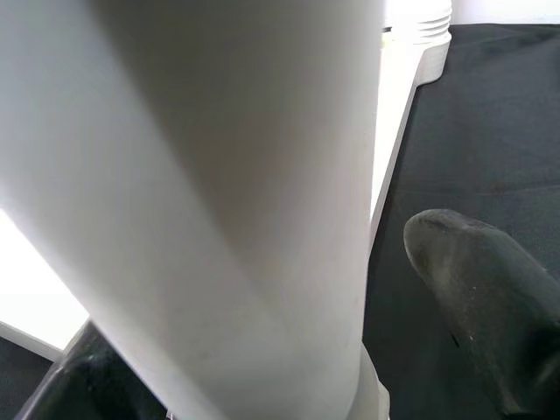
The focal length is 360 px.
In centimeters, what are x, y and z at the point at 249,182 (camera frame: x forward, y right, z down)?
(8.3, -0.7, -0.6)

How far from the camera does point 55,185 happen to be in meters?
0.070

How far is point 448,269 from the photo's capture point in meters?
0.078

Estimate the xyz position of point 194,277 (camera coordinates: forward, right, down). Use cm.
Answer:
(8.1, -1.9, 1.6)

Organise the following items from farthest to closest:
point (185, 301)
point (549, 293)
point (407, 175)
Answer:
point (407, 175) > point (185, 301) > point (549, 293)

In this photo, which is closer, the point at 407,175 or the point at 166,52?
the point at 166,52

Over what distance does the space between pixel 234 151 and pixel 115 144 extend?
25 mm

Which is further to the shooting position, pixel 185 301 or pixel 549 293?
pixel 185 301

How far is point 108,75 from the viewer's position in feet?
0.226

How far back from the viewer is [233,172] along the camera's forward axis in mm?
81

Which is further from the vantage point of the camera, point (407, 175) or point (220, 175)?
point (407, 175)

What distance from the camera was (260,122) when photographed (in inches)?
3.13

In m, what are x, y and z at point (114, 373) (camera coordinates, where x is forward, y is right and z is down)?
(0.067, -0.031, 0.032)

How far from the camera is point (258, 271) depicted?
3.04 inches

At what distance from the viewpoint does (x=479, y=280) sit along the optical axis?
7.0 cm

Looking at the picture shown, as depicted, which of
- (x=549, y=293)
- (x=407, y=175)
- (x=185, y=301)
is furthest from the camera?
(x=407, y=175)

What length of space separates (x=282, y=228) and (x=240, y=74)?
3.4cm

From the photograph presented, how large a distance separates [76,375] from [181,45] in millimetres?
63

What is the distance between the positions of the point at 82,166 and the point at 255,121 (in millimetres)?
39

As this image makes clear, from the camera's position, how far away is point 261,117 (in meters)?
0.079

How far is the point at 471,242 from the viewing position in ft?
0.246
